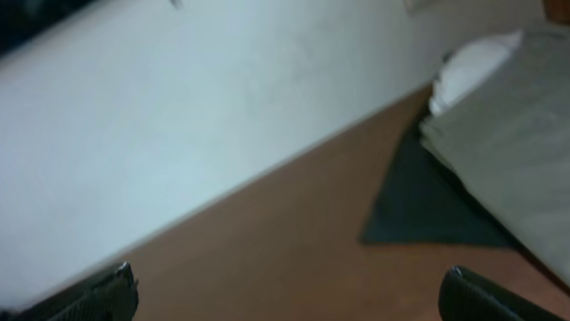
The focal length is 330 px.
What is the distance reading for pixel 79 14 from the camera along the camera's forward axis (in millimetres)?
520

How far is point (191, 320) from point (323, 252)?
18.1 centimetres

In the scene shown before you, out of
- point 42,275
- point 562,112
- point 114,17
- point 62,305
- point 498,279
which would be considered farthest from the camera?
point 42,275

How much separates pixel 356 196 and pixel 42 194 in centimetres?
57.4

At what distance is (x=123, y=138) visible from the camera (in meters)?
0.59

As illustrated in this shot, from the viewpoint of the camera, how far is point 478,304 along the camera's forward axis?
0.251 ft

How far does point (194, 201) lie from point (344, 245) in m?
0.38

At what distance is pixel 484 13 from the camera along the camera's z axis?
602mm

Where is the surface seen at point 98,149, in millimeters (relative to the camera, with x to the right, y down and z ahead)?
(-339, -19, 595)

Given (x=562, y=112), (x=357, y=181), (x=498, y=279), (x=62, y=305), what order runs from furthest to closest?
(x=357, y=181), (x=562, y=112), (x=498, y=279), (x=62, y=305)

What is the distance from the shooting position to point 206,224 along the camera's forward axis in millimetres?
589

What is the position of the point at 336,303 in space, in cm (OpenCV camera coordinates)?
(4.9, 13.7, 31.1)

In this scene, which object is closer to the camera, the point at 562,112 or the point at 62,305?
the point at 62,305

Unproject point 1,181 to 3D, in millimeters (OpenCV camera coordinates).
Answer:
(-514, 38, 592)

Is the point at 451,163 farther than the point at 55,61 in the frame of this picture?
No

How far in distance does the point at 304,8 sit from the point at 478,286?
56.3 centimetres

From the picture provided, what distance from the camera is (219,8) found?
543 mm

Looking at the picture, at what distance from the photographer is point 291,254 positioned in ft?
1.33

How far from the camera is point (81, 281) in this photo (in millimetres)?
662

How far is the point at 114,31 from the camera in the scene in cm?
53.5

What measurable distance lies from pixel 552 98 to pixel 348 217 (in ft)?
0.87

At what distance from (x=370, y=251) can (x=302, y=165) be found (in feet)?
0.91

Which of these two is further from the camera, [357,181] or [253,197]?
[253,197]
